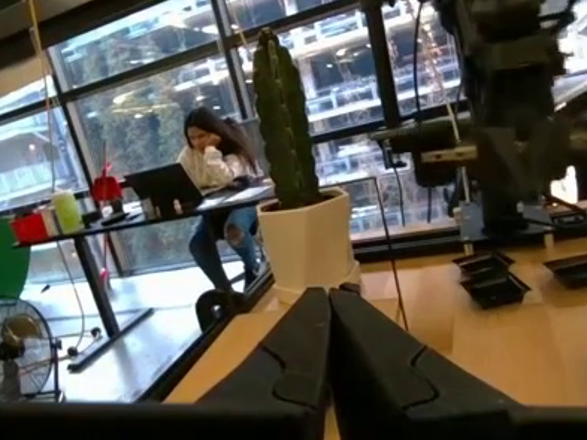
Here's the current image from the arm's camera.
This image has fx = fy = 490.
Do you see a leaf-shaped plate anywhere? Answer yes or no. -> No
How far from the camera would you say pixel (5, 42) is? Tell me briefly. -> Approximately 3.55 m.
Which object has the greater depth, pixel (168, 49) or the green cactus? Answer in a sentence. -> Pixel (168, 49) sits farther back.
